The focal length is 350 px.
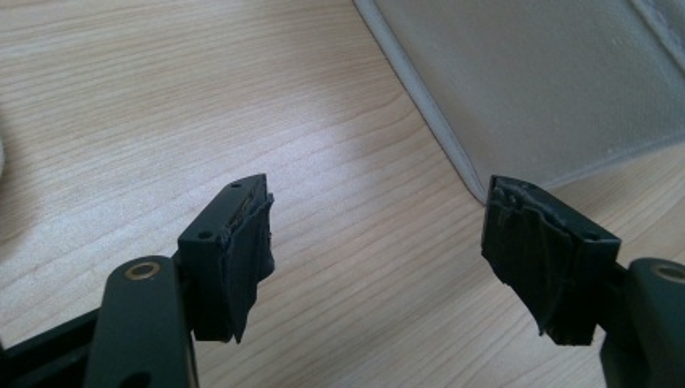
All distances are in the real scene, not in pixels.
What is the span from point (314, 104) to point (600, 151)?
0.110 meters

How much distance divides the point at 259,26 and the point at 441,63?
0.086 metres

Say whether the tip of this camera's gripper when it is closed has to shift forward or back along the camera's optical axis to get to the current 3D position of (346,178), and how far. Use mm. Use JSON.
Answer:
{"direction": "forward", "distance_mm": 42}

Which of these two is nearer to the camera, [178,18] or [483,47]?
[483,47]

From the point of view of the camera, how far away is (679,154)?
0.217 m

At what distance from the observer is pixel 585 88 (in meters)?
0.101

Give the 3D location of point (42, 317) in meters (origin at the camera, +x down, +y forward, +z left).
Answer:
(0.041, 0.115, 0.099)

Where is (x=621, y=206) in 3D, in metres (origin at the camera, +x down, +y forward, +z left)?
(0.007, 0.193, -0.156)

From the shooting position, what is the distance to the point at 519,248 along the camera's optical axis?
0.087 metres

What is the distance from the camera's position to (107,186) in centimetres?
13.0

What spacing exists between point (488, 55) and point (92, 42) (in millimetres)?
157

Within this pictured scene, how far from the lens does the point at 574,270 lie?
0.070m

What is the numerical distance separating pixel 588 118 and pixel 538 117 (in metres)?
0.016

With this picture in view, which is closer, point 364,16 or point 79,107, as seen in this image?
point 79,107

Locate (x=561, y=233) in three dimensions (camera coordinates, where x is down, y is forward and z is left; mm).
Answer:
(8, 73, -46)

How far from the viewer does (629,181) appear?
19.9cm

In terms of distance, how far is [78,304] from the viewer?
118 millimetres

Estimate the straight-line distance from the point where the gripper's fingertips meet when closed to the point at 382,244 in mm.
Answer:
42

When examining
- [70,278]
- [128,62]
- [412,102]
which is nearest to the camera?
[70,278]

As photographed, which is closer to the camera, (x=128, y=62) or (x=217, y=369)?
(x=217, y=369)

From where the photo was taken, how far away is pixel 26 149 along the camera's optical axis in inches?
4.99

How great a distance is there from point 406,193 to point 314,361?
0.080 m

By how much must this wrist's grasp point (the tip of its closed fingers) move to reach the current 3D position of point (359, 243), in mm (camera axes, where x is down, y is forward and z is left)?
(14, 36, 3)

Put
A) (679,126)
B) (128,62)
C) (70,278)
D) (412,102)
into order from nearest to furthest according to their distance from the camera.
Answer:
(679,126)
(70,278)
(128,62)
(412,102)

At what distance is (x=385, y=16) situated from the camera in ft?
0.548

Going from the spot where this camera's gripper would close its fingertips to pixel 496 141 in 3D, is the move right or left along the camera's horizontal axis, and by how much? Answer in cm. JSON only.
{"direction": "right", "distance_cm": 5.2}
